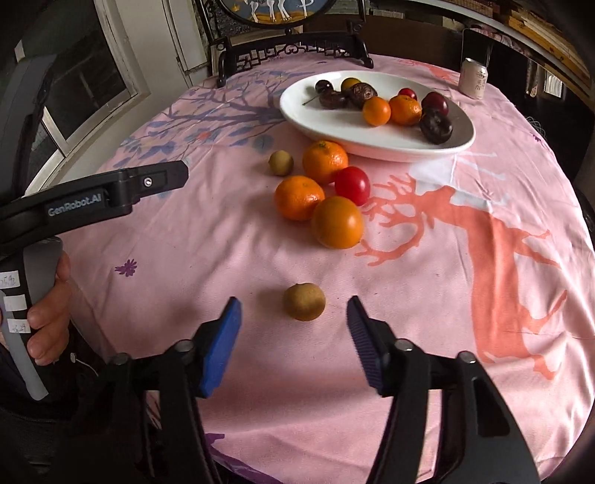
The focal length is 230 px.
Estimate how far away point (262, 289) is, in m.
0.16
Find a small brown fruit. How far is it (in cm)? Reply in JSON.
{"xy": [281, 162], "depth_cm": 20.6}
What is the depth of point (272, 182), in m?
0.22
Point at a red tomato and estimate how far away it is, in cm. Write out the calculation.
Pixel: (352, 185)
Edge pixels: (334, 173), (370, 193)
Apparent span = sqrt((370 - 334)^2 + (193 - 173)^2) = 41 px
True span: about 3.3 cm
Depth = focal length * true span / apparent span = 230 * 3.3 / 41 = 18.5 cm
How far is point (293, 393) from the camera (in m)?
0.11
